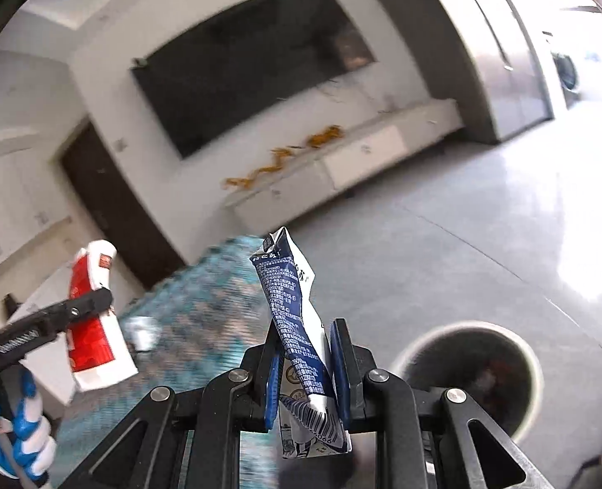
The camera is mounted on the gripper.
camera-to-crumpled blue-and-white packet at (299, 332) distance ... 0.3 feet
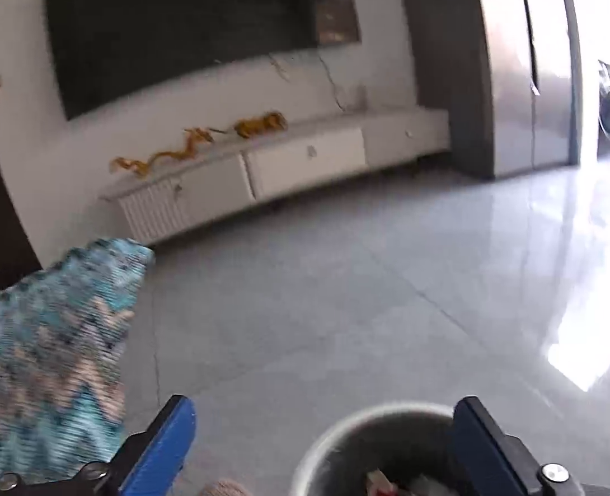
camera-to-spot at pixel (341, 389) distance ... 2.3 feet
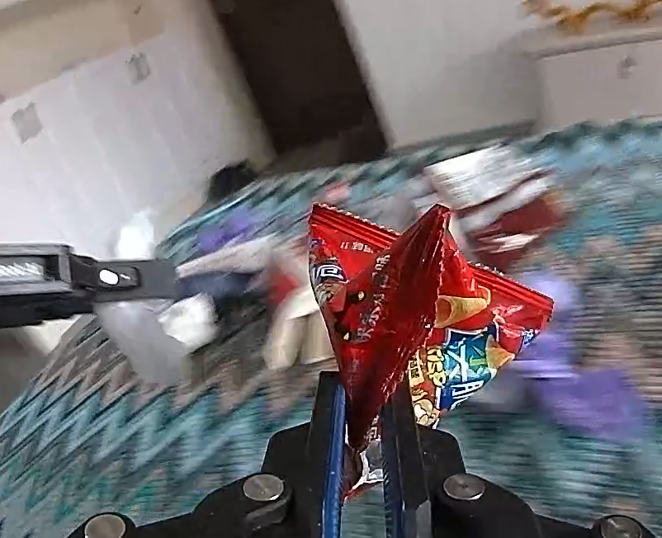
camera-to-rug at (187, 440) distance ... 1.0 feet
